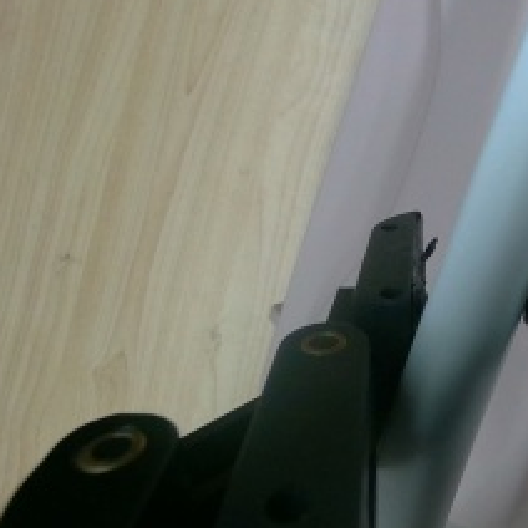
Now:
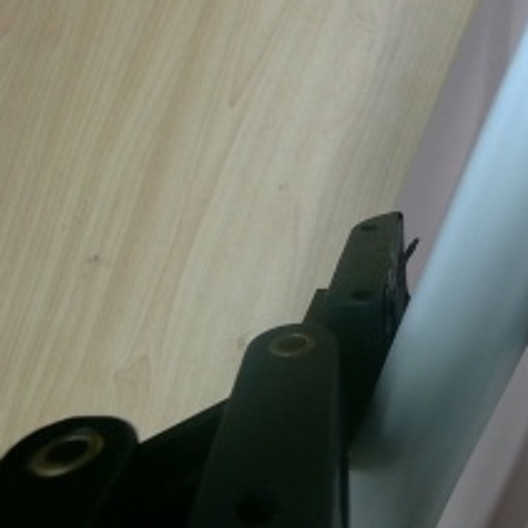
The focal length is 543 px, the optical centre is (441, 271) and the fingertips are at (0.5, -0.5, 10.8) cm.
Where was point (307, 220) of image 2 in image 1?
[270, 204]
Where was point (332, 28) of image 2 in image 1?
[282, 5]
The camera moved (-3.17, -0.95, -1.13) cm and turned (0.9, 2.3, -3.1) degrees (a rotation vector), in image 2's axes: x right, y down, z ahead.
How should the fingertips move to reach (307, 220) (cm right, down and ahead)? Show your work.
Same point in image 1: (270, 204)
Lens distortion: small
Without the rotation = (270, 204) rotated by (-0.9, -2.3, 3.1) degrees = (250, 202)
Parallax in x = 250 − 307 = -57 px
Pixels from centre = 250 − 441 = -191 px
Depth = (focal length × move right − pixels from centre × move ahead) / parallax = (543 × (-3.17) − (-191) × (-1.13)) / (-57) = (-1721.31 − 215.83) / (-57) = -1937.14 / (-57) = 34.0 cm
Right of the camera = (x − centre x) × depth / focal length = (307 − 441) × 34.0 / 543 = -8.4 cm
Down from the camera = (y − centre y) × depth / focal length = (220 − 271) × 34.0 / 543 = -3.2 cm
From the fingertips = (right, down, depth) − fingertips = (-8.4, -3.2, 34.0) − (0.5, -0.5, 10.8) = (-8.9, -2.7, 23.2) cm
Between the fingers? no
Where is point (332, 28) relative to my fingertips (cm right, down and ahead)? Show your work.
Same point in image 1: (282, 5)
Lens distortion: small
Without the rotation = (282, 5) rotated by (-0.9, -2.3, 3.1) degrees = (274, 4)
Parallax in x = 274 − 332 = -58 px
Pixels from centre = 274 − 441 = -167 px
Depth = (focal length × move right − pixels from centre × move ahead) / parallax = (543 × (-3.17) − (-167) × (-1.13)) / (-58) = (-1721.31 − 188.71) / (-58) = -1910.02 / (-58) = 32.9 cm
Right of the camera ≈ -6.6 cm
Down from the camera ≈ -14.9 cm
From the fingertips = (right, down, depth) − fingertips = (-6.6, -14.9, 32.9) − (0.5, -0.5, 10.8) = (-7.1, -14.4, 22.1) cm
Between the fingers? no
